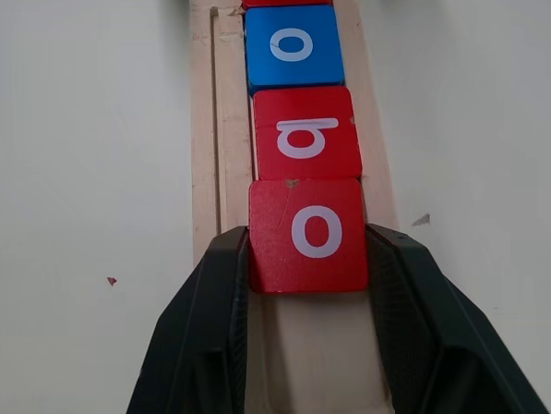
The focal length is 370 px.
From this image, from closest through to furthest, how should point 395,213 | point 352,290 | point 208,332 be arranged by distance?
point 208,332
point 352,290
point 395,213

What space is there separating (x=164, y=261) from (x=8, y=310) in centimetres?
4.3

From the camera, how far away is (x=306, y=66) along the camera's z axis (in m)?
0.104

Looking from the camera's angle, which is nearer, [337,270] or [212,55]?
[337,270]

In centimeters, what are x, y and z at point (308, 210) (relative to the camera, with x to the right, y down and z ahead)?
(0.8, 0.1, 8.8)

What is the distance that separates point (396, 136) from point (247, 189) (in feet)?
0.161

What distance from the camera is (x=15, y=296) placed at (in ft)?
0.317

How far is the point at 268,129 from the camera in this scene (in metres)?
0.099

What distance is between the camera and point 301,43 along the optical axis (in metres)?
0.106

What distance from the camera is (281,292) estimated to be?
0.084 m

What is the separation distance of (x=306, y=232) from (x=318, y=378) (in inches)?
1.42

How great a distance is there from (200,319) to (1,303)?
7.0cm

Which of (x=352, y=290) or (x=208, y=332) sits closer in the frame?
(x=208, y=332)

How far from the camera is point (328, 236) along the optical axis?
0.087 m

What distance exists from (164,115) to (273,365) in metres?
0.078

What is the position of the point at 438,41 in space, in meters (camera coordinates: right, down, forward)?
(0.055, -0.056, 0.122)

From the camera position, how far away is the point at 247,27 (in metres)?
0.108

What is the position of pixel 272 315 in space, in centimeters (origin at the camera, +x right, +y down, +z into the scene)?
(-0.1, 2.8, 9.3)

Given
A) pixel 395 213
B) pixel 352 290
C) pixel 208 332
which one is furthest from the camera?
pixel 395 213

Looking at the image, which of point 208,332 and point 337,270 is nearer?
point 208,332

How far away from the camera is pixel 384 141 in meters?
0.111

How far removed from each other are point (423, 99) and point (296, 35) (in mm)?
45

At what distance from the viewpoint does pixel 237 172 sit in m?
0.101
